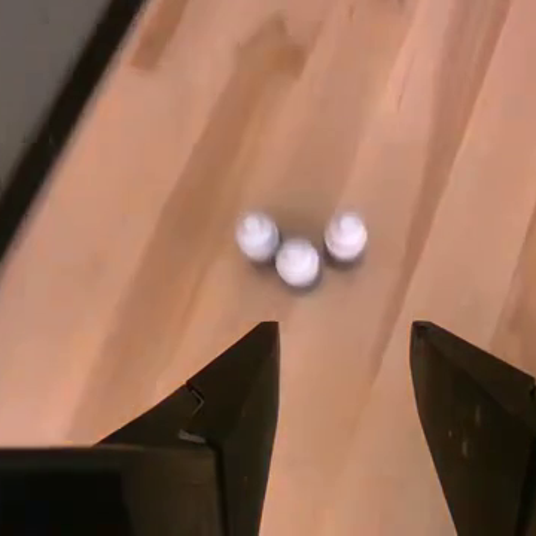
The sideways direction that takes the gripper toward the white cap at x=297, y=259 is left.
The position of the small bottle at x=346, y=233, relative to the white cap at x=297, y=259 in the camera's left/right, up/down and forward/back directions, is 1.9 centimeters to the right, 1.0 centimeters up and 0.5 centimeters back.
